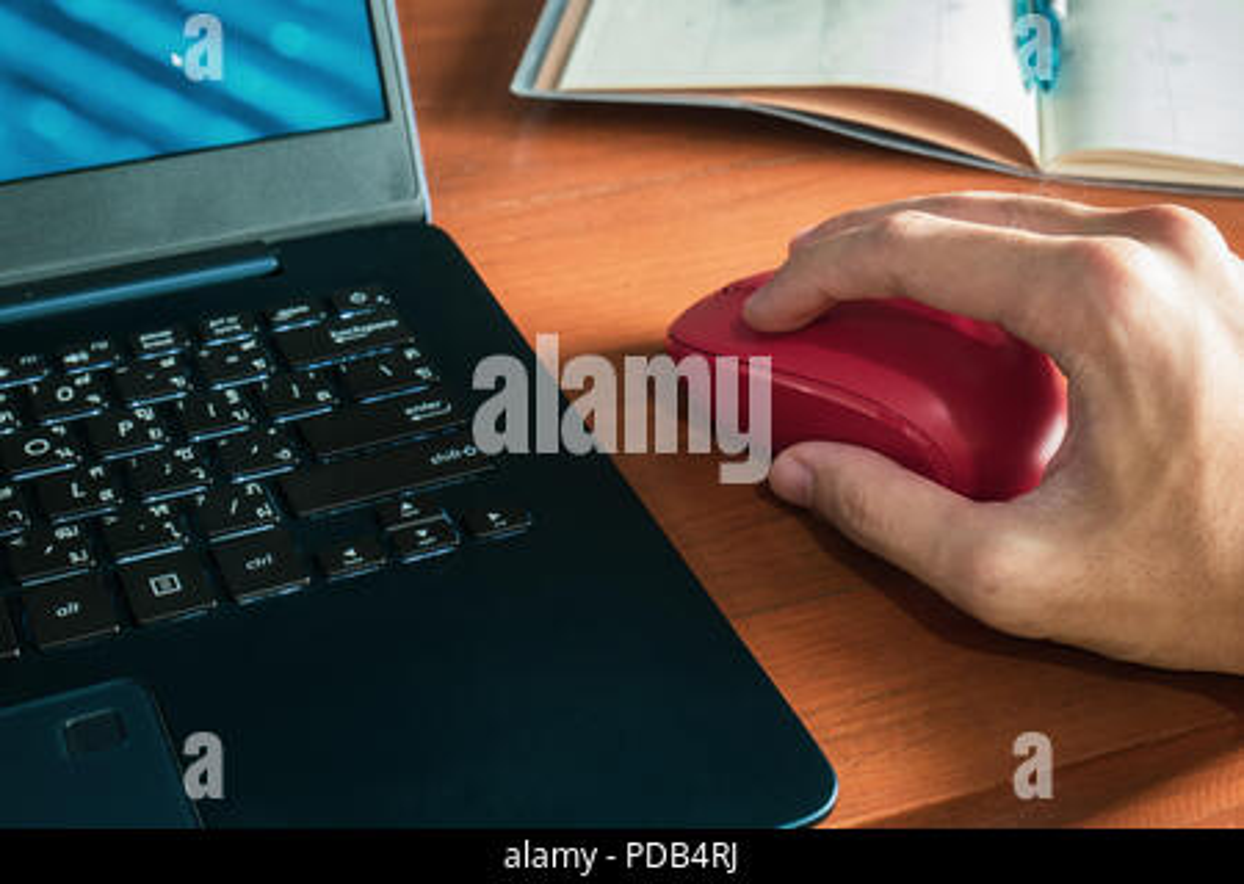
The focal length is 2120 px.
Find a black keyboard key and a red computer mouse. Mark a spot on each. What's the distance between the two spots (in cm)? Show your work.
Black keyboard key: pixel (382, 476), depth ~ 45.5 cm
Red computer mouse: pixel (899, 388), depth ~ 45.3 cm
Difference in the image plane ~ 11.2 cm
Depth difference = 45.5 - 45.3 = 0.2 cm
Total distance = sqrt(difference in the image plane**2 + depth difference**2) = sqrt(11.2**2 + 0.2**2) = 11.2 cm
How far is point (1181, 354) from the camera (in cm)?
42.3
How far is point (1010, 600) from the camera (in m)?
0.422
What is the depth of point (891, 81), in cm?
59.2
